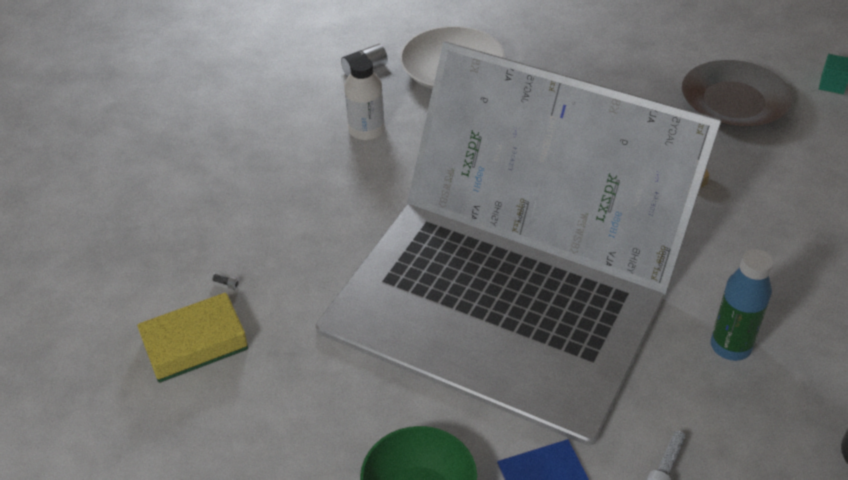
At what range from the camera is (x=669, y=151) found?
112.7 cm

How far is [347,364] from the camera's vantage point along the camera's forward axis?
3.664 feet

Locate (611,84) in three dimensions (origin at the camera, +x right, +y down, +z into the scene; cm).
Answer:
(26.9, -22.3, 145.6)

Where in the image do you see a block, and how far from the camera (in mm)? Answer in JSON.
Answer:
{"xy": [834, 74], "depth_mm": 1410}

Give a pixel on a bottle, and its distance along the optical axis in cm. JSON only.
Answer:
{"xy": [743, 307], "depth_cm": 104.6}

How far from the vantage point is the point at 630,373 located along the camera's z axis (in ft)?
3.606

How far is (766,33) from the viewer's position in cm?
153.5

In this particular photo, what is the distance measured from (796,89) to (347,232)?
26.78 inches

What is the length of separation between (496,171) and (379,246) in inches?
6.59

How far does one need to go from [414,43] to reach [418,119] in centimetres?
14.8

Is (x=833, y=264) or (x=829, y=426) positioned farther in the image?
(x=833, y=264)

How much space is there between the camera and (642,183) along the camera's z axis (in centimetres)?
114.6

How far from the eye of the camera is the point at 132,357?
3.709ft

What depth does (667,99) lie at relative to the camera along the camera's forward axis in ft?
4.689

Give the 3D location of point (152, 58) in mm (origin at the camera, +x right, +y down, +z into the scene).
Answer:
(-409, -274, 1527)

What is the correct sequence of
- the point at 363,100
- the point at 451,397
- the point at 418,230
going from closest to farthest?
the point at 451,397
the point at 418,230
the point at 363,100

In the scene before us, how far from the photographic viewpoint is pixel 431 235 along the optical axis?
123.6cm

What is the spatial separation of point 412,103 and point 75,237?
1.611 feet

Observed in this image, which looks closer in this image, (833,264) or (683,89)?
(833,264)
